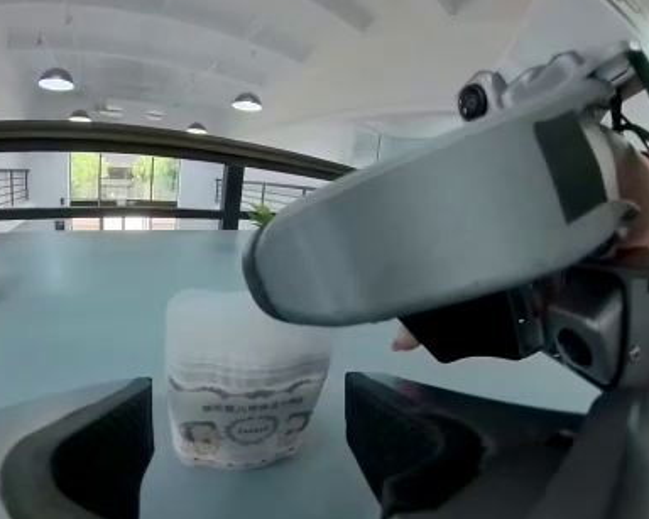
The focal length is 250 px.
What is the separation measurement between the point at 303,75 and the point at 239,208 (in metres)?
5.032

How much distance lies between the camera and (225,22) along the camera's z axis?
2.999 m

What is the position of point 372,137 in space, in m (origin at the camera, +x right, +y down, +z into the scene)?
(1.137, -2.635, 5.463)

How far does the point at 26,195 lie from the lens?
319.7 centimetres

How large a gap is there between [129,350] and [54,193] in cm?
731.2

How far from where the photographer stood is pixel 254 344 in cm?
8.8

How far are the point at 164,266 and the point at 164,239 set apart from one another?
173 mm

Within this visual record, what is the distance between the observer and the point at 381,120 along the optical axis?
13.673 ft

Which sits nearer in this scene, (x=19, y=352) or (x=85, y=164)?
(x=19, y=352)

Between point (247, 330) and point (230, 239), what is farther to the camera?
point (230, 239)

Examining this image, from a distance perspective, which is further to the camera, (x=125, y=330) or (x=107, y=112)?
(x=107, y=112)

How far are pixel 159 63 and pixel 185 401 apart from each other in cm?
593.7

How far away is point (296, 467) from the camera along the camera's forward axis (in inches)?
4.33

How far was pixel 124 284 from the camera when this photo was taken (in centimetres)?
23.9

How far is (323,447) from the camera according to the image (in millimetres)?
127

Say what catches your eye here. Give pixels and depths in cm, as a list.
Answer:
- black railing [81,134]: 39.1 cm

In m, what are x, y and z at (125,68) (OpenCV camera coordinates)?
(-3.654, -3.934, 3.337)

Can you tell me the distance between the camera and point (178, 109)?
4.892 m
